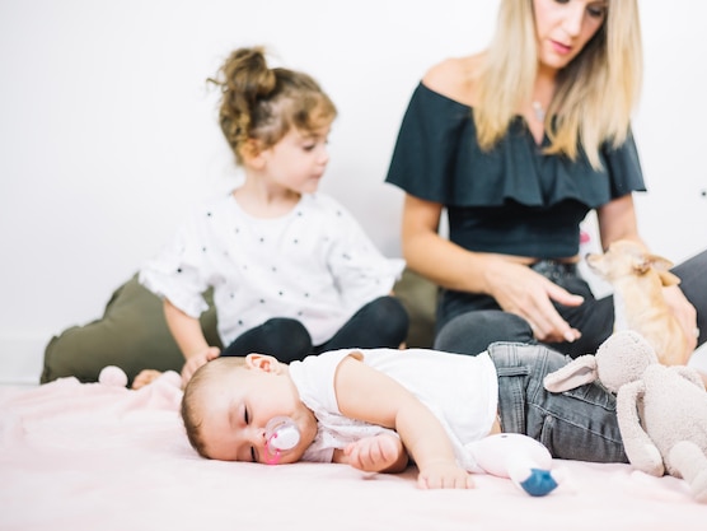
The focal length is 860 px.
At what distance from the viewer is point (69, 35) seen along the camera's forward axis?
2.22 meters

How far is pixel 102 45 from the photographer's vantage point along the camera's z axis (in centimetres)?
222

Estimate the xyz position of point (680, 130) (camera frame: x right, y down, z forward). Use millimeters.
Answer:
(845, -348, 2205)

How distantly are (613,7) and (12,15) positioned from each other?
4.91ft

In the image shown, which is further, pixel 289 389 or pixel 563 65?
pixel 563 65

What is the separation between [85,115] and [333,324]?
943mm

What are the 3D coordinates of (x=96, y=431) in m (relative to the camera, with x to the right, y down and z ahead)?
(-0.40, 0.26, 1.35)

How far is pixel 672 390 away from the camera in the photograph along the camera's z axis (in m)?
1.03

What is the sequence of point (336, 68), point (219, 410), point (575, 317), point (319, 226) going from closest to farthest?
point (219, 410), point (575, 317), point (319, 226), point (336, 68)

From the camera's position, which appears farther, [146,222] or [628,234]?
[146,222]

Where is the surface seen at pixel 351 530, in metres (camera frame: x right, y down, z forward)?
(0.00, 0.26, 0.84)

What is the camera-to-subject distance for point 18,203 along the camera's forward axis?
7.42 ft

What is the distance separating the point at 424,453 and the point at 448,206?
2.76 ft

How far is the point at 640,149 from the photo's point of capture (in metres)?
2.20

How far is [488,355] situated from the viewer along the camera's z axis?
121cm

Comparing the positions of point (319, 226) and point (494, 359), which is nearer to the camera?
point (494, 359)

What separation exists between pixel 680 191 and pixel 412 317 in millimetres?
797

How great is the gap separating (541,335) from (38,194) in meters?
1.41

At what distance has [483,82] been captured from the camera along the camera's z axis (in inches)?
67.7

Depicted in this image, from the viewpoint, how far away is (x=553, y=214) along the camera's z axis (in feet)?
5.58

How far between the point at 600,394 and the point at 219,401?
1.65ft

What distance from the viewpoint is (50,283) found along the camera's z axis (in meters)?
2.28

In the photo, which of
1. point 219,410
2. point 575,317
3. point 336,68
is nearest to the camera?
point 219,410
